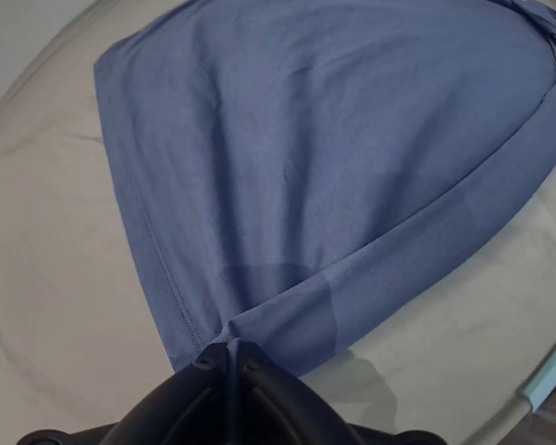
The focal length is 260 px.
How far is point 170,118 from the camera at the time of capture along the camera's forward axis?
194 mm

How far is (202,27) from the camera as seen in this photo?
245 mm

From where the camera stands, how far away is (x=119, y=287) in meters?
0.153

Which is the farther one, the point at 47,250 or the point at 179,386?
the point at 47,250

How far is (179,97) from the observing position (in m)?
0.201

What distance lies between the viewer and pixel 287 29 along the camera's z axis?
0.208 m

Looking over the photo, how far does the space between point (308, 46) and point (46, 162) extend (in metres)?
0.337

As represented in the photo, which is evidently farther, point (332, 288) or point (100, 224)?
point (100, 224)

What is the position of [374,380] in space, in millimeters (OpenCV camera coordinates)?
(55, 82, 118)

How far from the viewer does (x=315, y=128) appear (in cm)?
16.6

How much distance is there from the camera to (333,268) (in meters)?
0.127

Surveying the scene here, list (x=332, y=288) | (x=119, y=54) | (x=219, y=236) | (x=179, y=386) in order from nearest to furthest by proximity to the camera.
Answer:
(x=179, y=386) → (x=332, y=288) → (x=219, y=236) → (x=119, y=54)

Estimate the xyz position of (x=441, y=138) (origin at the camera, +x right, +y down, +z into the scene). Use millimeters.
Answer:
(111, -55, 150)

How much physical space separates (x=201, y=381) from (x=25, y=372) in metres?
0.243

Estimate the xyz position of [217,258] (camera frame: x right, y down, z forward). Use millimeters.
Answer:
(-33, 20, 138)

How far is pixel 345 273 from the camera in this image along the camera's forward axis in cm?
12.6

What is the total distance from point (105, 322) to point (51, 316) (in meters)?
0.076

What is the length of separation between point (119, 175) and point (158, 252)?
8.8 centimetres

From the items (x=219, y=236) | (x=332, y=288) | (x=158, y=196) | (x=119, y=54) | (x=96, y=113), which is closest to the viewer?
(x=332, y=288)

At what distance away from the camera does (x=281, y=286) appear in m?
0.132

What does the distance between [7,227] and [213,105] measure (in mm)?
332

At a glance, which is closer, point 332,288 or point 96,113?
point 332,288

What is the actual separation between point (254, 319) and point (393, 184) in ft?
0.351
